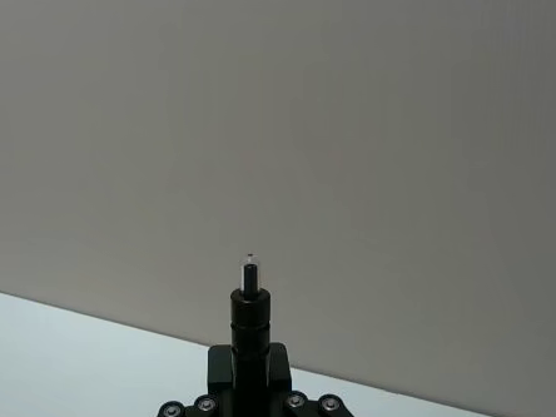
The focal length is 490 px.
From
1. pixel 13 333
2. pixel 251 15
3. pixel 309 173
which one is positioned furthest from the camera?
pixel 13 333

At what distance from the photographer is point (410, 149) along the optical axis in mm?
305

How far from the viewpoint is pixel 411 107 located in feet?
0.96

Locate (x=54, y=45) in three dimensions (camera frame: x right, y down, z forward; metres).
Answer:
(-0.180, -0.132, 0.383)

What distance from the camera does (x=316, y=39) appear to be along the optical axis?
0.967 ft

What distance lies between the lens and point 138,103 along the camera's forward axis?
375 mm

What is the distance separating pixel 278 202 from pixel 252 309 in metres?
0.22

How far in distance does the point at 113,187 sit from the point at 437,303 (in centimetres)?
28.4

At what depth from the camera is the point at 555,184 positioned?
0.925ft

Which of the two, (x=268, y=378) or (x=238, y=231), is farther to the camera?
(x=238, y=231)

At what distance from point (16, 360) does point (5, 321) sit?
0.08m

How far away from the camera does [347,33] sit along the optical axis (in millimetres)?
286

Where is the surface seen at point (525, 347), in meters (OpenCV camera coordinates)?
(0.163, 0.092, 0.340)

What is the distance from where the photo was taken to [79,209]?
47.0 centimetres

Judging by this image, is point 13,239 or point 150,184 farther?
point 13,239

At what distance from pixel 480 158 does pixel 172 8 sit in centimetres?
21.5

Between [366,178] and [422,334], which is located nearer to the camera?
[366,178]

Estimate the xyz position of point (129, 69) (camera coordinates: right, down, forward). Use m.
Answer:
(-0.112, -0.105, 0.363)

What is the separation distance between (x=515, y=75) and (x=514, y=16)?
29 millimetres

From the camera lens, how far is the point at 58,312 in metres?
0.55

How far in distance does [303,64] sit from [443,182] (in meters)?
0.11

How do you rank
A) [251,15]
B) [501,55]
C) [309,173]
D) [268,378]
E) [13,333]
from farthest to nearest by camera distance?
[13,333], [309,173], [251,15], [501,55], [268,378]

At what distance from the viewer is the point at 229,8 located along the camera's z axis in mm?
307
